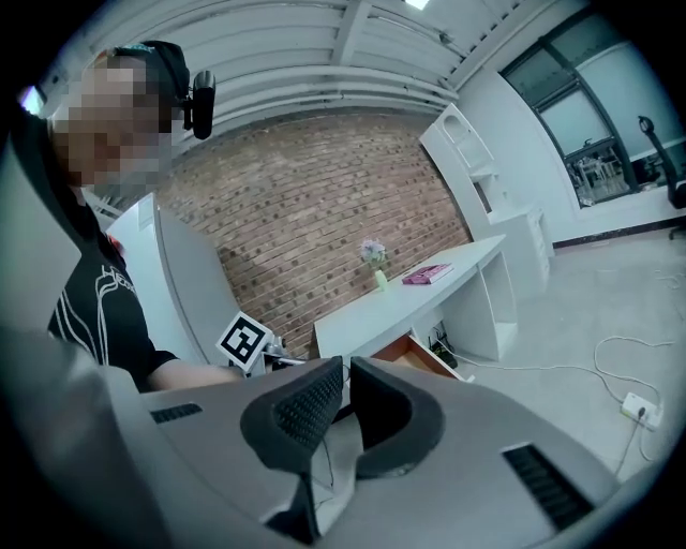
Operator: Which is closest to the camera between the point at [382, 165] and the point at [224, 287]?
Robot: the point at [224, 287]
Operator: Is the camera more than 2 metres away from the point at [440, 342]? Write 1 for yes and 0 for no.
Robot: 0
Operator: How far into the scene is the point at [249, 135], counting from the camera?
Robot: 1.048 metres
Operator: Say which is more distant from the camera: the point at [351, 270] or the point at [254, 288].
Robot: the point at [351, 270]
